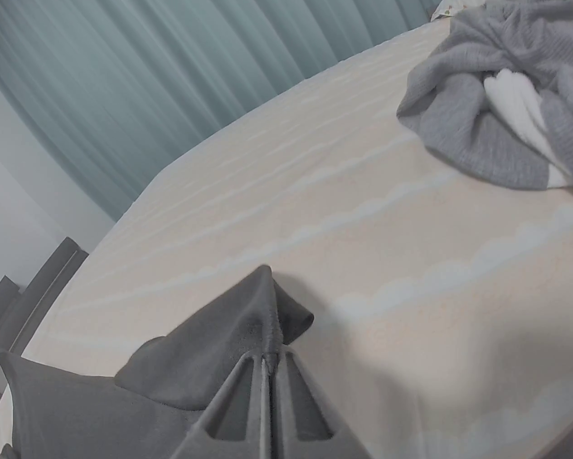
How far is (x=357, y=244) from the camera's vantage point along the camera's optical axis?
15.9 centimetres

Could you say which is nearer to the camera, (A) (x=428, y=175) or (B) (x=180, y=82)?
(A) (x=428, y=175)

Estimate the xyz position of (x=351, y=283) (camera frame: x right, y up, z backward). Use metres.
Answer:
(0.040, -0.033, -0.141)

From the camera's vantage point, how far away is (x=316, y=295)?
0.147 metres

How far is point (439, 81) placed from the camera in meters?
0.181

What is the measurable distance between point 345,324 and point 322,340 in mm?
15

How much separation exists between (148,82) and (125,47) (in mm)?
288

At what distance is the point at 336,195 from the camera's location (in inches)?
8.20

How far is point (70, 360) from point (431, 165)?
0.540 m

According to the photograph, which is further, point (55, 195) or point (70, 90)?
point (55, 195)

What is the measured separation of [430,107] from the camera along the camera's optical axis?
18.3 cm

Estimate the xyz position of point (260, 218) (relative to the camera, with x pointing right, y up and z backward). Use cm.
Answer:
(-2.7, 1.2, -25.0)

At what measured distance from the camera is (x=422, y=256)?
126mm

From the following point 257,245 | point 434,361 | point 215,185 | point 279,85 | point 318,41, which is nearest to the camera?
point 434,361

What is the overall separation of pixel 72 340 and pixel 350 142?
0.556 meters

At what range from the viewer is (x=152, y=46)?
1044 millimetres

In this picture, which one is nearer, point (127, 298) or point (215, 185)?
point (127, 298)

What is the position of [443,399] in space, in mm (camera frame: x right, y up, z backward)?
(67, -70, -75)

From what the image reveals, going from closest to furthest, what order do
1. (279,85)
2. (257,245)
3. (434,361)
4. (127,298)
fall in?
1. (434,361)
2. (257,245)
3. (127,298)
4. (279,85)

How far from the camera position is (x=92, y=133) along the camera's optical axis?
144.8cm

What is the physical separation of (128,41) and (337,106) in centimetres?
153.7

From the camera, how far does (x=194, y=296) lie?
0.694 ft

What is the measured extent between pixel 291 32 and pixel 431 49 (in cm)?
91.2
